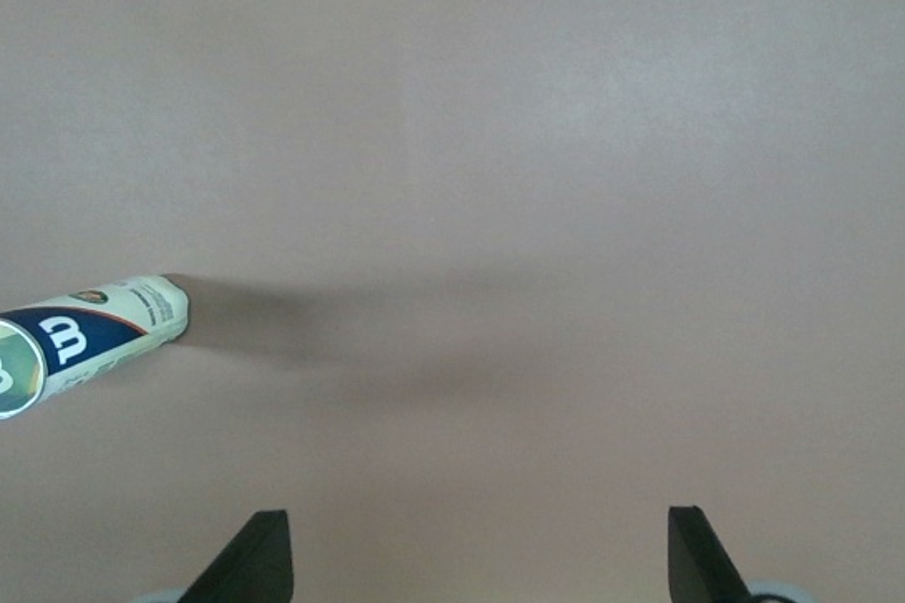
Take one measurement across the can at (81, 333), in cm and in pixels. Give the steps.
Physical size ≈ 7.0 cm
Edges: (71, 295), (93, 376)
Apparent size = sqrt((93 - 71)^2 + (376 - 295)^2) = 84 px
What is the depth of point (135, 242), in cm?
65.2
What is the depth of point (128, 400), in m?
0.68
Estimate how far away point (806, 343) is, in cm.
64.3
